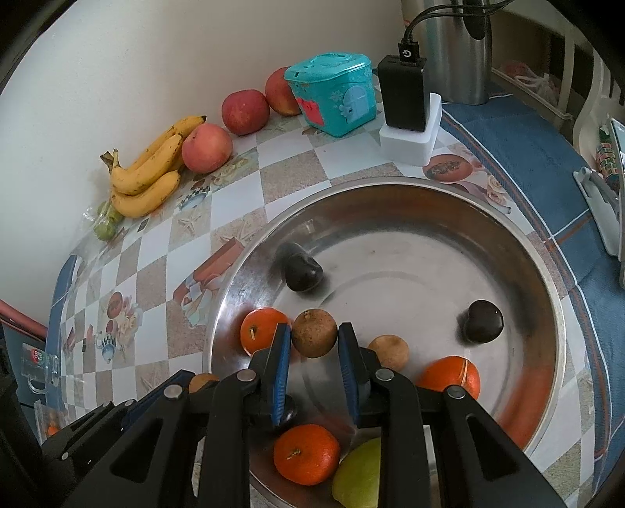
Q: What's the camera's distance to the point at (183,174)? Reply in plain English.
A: The point at (183,174) sits 33.1 centimetres from the camera.
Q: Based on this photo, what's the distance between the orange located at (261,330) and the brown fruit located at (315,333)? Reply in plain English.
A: In the real scene, the orange located at (261,330) and the brown fruit located at (315,333) are separated by 4.4 centimetres, point to point.
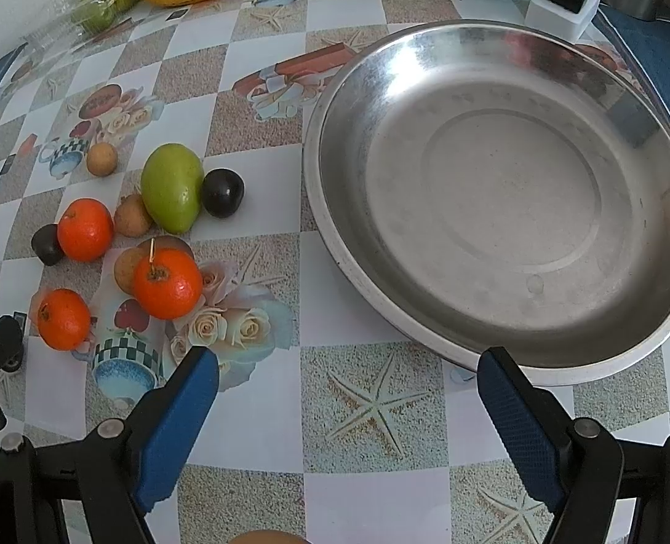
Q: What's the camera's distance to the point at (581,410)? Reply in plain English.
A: The point at (581,410) sits 15.1 centimetres from the camera.
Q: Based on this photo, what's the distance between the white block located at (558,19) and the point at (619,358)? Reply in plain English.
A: In the real scene, the white block located at (558,19) and the point at (619,358) are separated by 27.2 centimetres, point to point.
